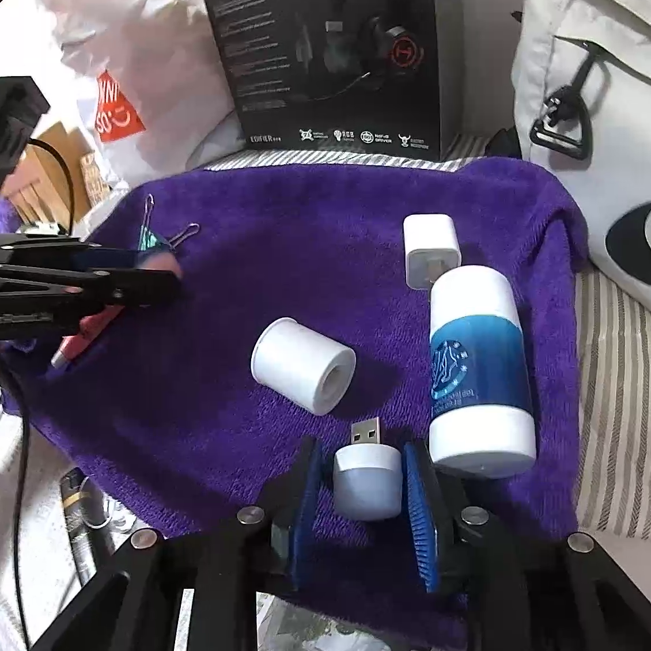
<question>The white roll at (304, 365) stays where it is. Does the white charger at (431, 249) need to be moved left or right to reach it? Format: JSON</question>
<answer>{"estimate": "left"}</answer>
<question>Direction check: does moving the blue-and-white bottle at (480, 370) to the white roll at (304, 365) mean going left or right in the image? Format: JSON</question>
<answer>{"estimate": "left"}</answer>
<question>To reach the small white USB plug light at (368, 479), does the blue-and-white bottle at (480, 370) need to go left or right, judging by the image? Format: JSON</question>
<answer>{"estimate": "left"}</answer>
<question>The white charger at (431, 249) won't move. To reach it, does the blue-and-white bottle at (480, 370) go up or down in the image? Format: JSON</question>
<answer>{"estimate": "up"}</answer>
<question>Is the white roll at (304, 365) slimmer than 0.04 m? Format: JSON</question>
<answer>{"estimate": true}</answer>
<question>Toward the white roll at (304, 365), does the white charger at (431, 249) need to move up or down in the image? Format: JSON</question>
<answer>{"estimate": "down"}</answer>
